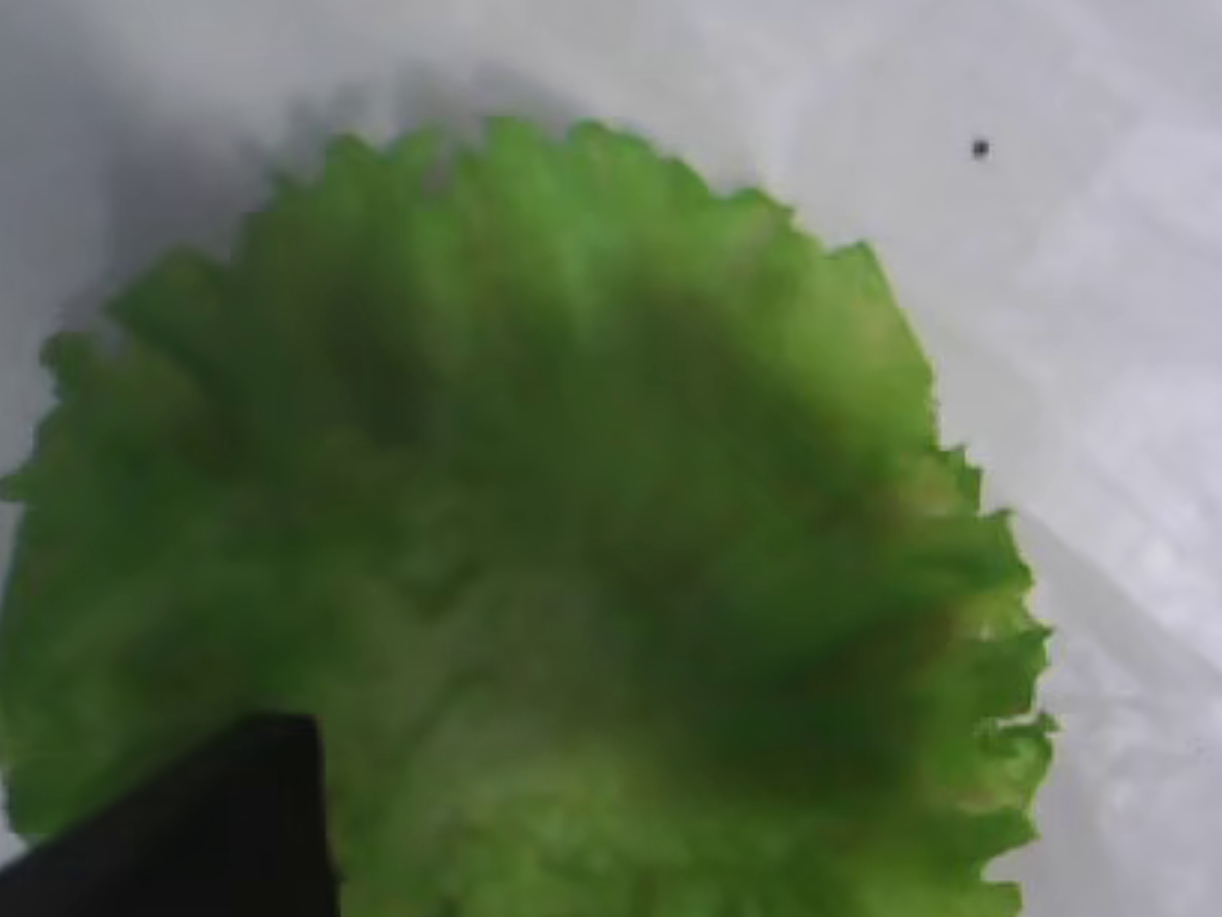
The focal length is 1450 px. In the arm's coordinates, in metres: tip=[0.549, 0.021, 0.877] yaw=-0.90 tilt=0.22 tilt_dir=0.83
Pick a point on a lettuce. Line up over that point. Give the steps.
Lettuce: at (527, 470)
Going straight down, the gripper lands at: (817, 677)
Error right in the picture ≈ -0.031 m
Error up in the picture ≈ 0.022 m
Picture right, in the arm's axes = (cos(yaw), sin(yaw)) = (cos(-0.90), sin(-0.90)) = (0.622, -0.783)
Picture up, in the arm's axes = (-sin(yaw), cos(yaw)) = (0.783, 0.622)
Move = error right × picture right + error up × picture up = -0.031 × (0.622, -0.783) + 0.022 × (0.783, 0.622) = (-0.002, 0.038) m
Target = tip + move = (0.549, 0.021) + (-0.002, 0.038) = (0.547, 0.059) m
Length of the move = √((-0.002)² + 0.038²) = 0.038 m
Lined up already (within 0.02 m)? 0.038 ≥ 0.02, so no
